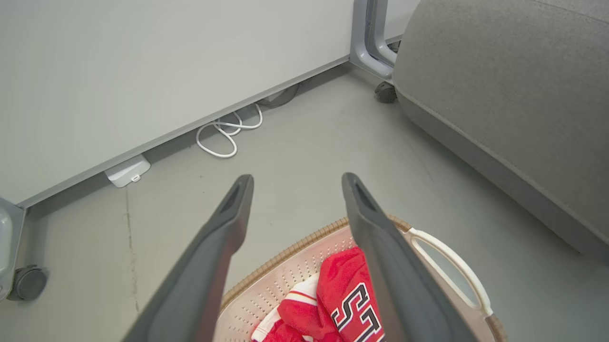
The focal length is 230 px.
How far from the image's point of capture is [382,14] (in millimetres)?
677

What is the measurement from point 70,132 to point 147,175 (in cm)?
18.7

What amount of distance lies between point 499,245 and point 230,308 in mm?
475

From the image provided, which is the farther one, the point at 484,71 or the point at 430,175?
the point at 430,175

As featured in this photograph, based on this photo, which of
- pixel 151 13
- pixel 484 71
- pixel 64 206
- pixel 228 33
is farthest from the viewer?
pixel 64 206

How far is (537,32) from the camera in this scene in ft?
0.933

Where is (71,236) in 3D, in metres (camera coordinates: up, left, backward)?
(-0.166, 0.529, -0.500)

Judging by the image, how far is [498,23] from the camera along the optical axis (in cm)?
31.8

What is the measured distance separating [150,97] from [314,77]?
1.665ft

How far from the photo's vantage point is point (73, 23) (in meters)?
0.350

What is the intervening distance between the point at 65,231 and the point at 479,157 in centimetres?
90.4

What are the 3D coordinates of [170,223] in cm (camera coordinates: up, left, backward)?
(-13.3, 29.5, -50.4)

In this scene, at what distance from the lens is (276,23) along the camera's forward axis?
534mm

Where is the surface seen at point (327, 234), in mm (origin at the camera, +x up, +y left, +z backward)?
(-94, -29, -307)

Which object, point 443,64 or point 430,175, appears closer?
point 443,64

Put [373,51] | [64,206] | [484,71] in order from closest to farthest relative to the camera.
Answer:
1. [484,71]
2. [64,206]
3. [373,51]

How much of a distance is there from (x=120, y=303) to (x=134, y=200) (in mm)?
230

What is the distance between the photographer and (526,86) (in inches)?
12.30

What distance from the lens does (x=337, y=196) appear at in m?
0.516

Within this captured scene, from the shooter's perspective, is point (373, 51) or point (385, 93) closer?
point (385, 93)

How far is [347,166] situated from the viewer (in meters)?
0.564

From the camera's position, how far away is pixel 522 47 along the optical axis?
30.2 centimetres

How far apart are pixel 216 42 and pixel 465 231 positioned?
2.093 feet
